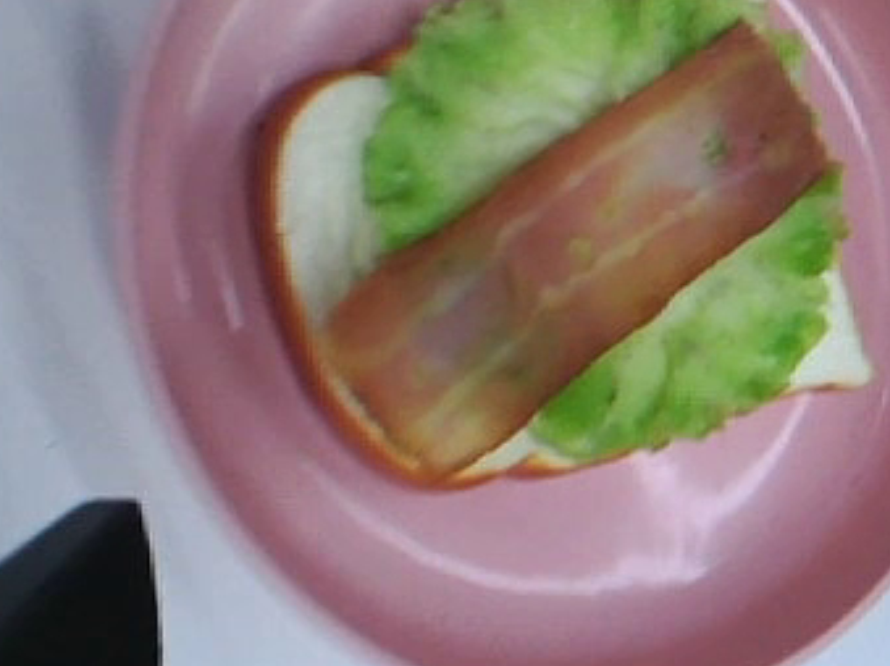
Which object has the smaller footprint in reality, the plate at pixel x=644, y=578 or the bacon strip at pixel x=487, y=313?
the bacon strip
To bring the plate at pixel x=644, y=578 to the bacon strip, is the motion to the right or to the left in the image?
left
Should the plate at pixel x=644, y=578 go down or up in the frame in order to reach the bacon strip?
up
